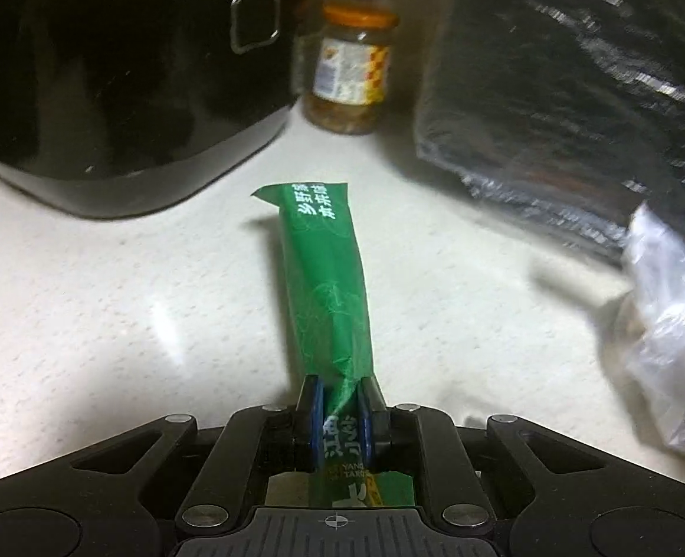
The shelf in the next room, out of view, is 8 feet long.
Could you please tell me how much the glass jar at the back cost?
Sorry, the photo can't show that.

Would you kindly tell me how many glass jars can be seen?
There is one glass jar.

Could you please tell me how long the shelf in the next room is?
It is 8 feet long.

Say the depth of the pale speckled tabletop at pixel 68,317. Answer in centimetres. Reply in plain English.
Roughly 21.1 cm from the viewpoint.

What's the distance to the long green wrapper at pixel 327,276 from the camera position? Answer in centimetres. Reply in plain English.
Its depth is about 17.8 cm.

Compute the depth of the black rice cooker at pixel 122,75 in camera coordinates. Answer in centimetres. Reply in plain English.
It's roughly 18.5 cm from the lens.

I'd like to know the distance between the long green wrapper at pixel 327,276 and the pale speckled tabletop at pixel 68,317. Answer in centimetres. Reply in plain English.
About 15.3 cm, straight-line.

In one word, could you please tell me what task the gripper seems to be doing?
Grasping

